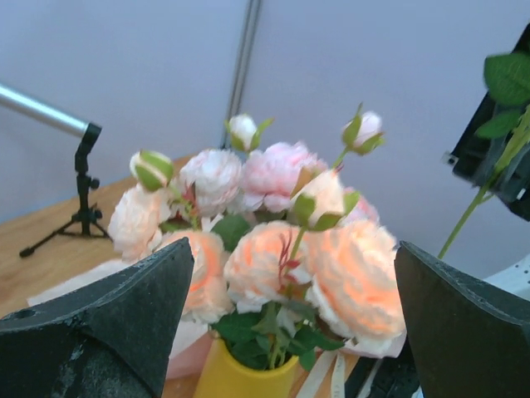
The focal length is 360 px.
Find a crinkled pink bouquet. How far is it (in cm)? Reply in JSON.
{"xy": [293, 295], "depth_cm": 20.8}
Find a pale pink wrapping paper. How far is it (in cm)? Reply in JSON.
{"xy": [193, 340], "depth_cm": 62.0}
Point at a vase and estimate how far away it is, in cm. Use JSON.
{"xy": [229, 381], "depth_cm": 34.4}
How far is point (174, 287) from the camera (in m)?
0.12
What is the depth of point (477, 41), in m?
0.72
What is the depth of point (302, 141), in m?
1.04
